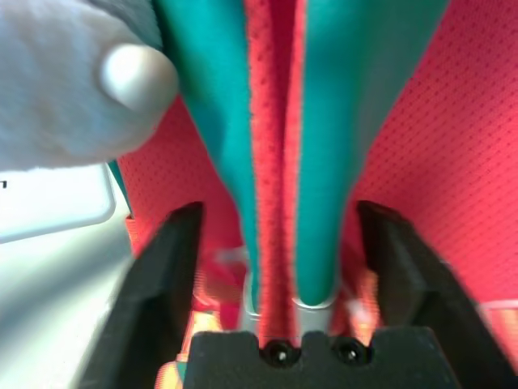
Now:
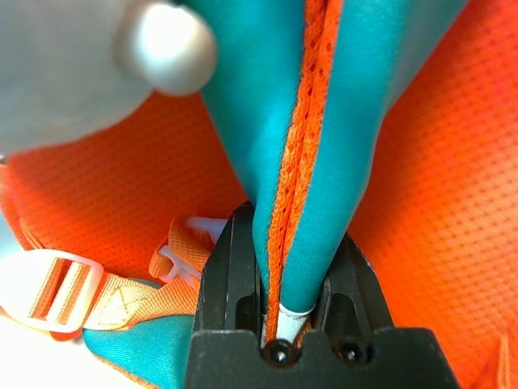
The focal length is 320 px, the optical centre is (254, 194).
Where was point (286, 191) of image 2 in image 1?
moved
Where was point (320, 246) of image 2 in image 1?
moved
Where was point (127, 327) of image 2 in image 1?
out of view
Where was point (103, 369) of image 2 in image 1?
out of view
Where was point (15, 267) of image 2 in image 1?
out of view
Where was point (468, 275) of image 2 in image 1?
out of view
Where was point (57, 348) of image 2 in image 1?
out of view
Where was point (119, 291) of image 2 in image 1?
out of view
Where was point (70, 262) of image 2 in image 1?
out of view
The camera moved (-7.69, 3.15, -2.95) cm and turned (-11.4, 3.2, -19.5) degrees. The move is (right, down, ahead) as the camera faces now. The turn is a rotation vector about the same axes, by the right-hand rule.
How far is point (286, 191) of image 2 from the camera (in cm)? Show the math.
Match in image 1: it moved, so can't triangulate
Depth by eye ≈ 8.0 cm
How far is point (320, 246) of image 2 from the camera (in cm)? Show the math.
Match in image 1: it moved, so can't triangulate
Depth by eye ≈ 8.0 cm
